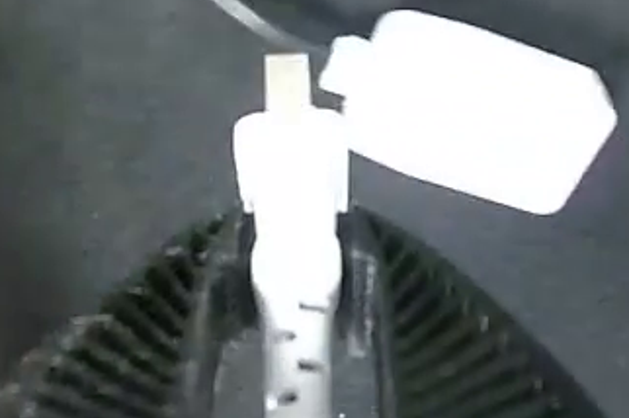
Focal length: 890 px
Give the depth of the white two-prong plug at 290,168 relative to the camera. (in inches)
Somewhere near 4.6 inches.

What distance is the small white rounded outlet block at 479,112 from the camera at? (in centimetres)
It's 17.8 centimetres away.

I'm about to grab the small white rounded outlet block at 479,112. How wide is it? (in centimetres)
It's about 3.4 centimetres across.

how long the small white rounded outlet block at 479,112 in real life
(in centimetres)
Looks like 5.9 centimetres.

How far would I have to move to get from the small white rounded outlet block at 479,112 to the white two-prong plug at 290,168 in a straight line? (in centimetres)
Around 7.0 centimetres.

